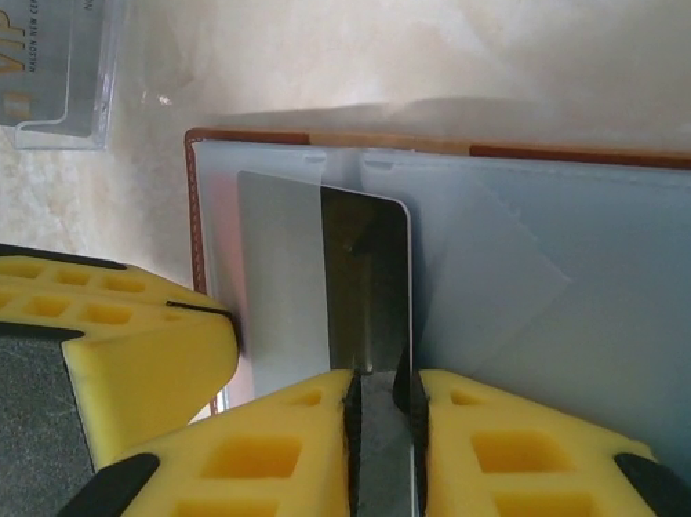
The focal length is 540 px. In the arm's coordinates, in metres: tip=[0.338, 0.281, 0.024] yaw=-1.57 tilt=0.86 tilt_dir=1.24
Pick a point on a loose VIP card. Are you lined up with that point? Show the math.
Loose VIP card: at (26, 21)
Where the gripper would land, going straight down: (433, 373)
Error right in the image ~ -0.166 m
Error up in the image ~ 0.074 m
Image right, in the arm's axes = (cos(yaw), sin(yaw)) = (cos(-1.57), sin(-1.57)) = (0.001, -1.000)
Image up, in the arm's axes = (-sin(yaw), cos(yaw)) = (1.000, 0.001)
Move = error right * image right + error up * image up = -0.166 * (0.001, -1.000) + 0.074 * (1.000, 0.001) = (0.074, 0.166) m
Goal = tip + move = (0.338, 0.281) + (0.074, 0.166) = (0.412, 0.447) m
Distance to move = sqrt(0.074**2 + 0.166**2) = 0.182 m
Lined up (within 0.02 m)? 0.182 >= 0.02, so no
